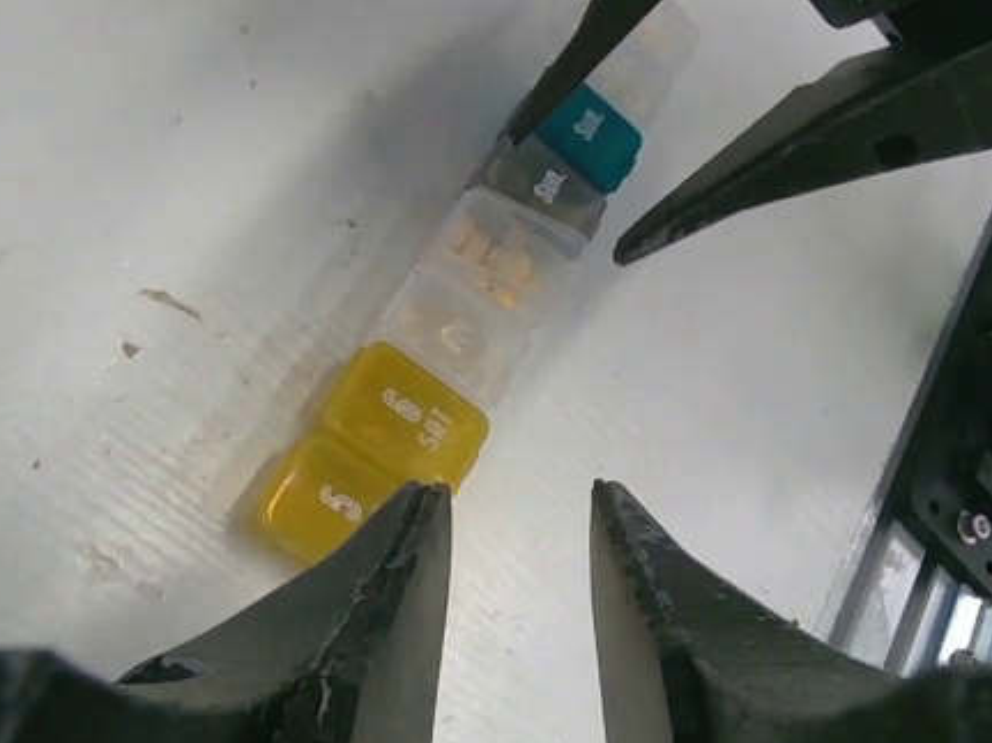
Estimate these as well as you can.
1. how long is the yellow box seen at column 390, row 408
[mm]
approximately 40 millimetres
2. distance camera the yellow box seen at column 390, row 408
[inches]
approximately 9.1 inches
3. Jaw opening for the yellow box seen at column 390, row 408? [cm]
approximately 2.7 centimetres
